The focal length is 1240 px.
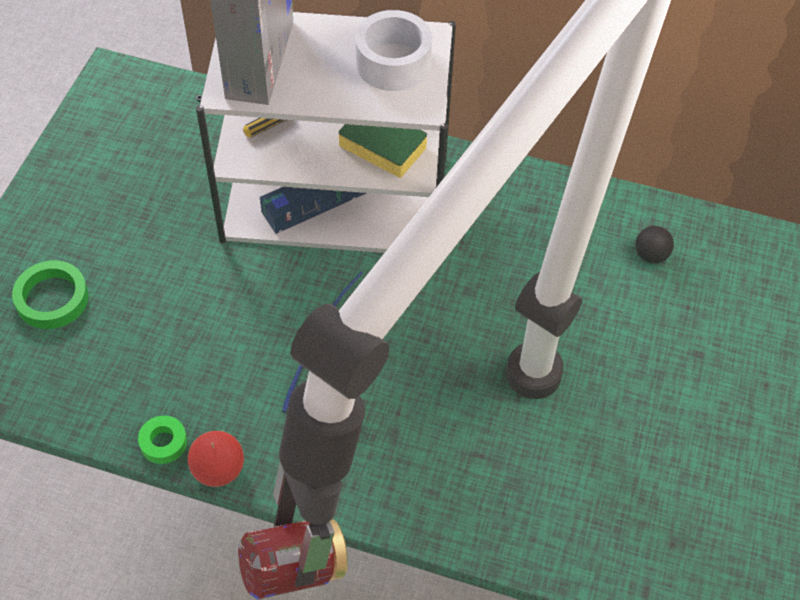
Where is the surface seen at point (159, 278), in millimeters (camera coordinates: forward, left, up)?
(1831, 355, 32)

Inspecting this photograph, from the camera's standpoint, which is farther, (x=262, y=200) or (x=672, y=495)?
(x=262, y=200)

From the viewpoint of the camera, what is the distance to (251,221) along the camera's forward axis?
187.8 cm

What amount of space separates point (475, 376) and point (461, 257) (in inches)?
8.11

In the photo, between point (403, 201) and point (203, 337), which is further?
point (403, 201)

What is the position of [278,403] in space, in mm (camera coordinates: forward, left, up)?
(1718, 168, -143)

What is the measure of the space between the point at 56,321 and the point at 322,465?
761 millimetres

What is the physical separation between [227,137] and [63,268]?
308mm

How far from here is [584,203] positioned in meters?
1.427

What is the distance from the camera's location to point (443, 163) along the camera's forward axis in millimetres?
1672

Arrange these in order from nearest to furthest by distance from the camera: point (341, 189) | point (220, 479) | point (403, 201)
point (220, 479) → point (341, 189) → point (403, 201)

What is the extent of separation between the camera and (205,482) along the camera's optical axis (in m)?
1.614

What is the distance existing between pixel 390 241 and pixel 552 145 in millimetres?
670

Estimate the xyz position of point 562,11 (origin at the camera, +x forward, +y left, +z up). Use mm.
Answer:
(2134, -279, 496)

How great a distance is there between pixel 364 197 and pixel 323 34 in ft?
0.966

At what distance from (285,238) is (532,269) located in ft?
1.222

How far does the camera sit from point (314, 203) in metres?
1.858

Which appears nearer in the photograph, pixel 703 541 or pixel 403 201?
pixel 703 541

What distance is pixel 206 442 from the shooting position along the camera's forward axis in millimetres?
1610

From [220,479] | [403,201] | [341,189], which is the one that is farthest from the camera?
[403,201]

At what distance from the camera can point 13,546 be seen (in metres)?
2.534

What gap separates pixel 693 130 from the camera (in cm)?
226.5

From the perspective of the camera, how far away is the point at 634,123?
7.538ft
